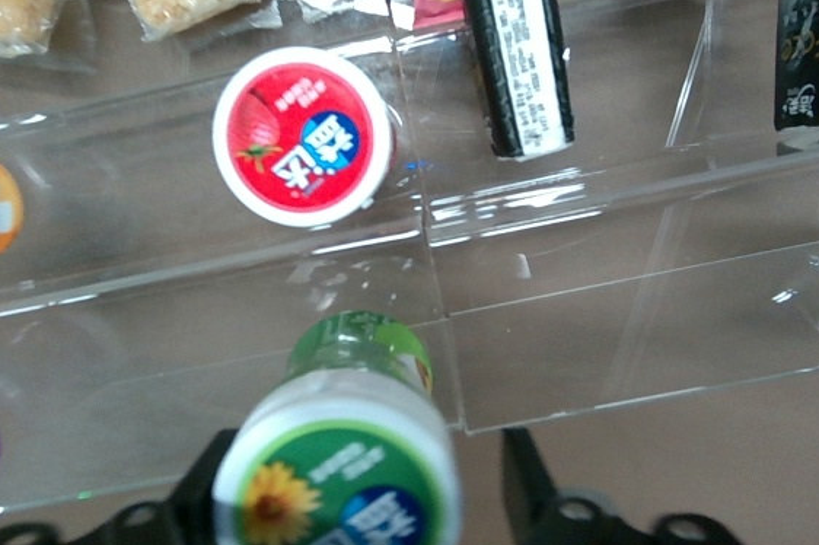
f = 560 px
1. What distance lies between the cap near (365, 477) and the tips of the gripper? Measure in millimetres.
34
